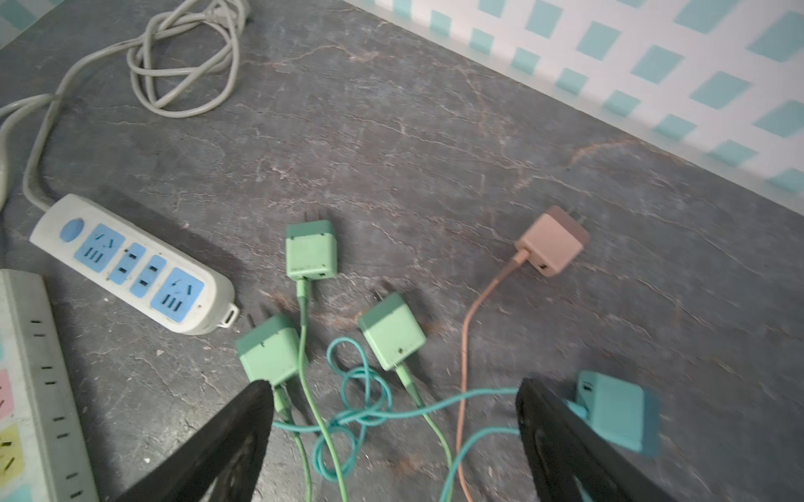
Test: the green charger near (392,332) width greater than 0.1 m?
no

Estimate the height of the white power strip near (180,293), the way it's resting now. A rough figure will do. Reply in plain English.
The white power strip near (180,293) stands 0.03 m high.

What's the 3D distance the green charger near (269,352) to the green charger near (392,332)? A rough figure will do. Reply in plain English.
The green charger near (269,352) and the green charger near (392,332) are 0.10 m apart.

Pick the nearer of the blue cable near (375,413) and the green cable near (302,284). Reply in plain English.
Weighing the blue cable near (375,413) against the green cable near (302,284) for camera distance, the nearer is the blue cable.

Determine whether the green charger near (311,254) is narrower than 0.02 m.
no

